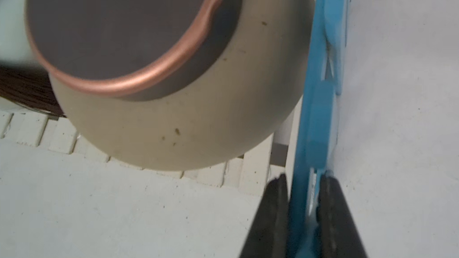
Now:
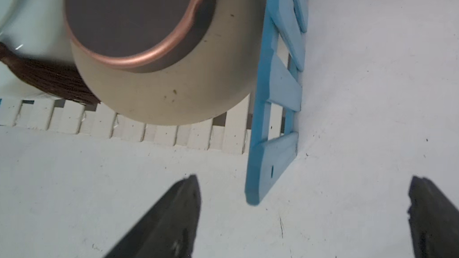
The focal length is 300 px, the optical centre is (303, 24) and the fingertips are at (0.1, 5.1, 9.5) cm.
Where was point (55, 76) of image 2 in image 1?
[37, 89]
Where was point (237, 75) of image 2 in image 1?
[266, 109]
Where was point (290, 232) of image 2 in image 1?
out of view
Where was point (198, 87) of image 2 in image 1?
[211, 126]
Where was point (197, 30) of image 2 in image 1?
[213, 43]
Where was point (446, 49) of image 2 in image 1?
out of view
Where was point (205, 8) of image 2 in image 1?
[226, 11]
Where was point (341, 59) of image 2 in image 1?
[385, 91]
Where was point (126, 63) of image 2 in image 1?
[107, 89]
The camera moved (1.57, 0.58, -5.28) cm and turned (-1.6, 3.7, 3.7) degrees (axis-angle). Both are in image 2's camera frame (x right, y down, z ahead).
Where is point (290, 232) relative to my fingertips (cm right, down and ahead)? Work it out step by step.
Same point in image 1: out of view, so can't triangulate
Depth ≈ 25.9 cm
Right of the camera ≈ -1.1 cm
Down from the camera ≈ 16.7 cm
Offset = (right, down, depth) − fingertips = (-1.1, 16.7, 25.9) − (0.1, 5.1, 9.5) = (-1.2, 11.6, 16.4) cm
Would the fingertips close on that exact spot? no
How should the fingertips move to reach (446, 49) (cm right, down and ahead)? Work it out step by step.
Same point in image 1: out of view, so can't triangulate
Depth ≈ 29.3 cm
Right of the camera = (x − centre x) × depth / focal length = (446 − 303) × 29.3 / 300 = 14.0 cm
Down from the camera = (y − centre y) × depth / focal length = (49 − 24) × 29.3 / 300 = 2.4 cm
Offset = (right, down, depth) − fingertips = (14.0, 2.4, 29.3) − (0.1, 5.1, 9.5) = (13.9, -2.7, 19.8) cm
Would the fingertips close on that exact spot? no
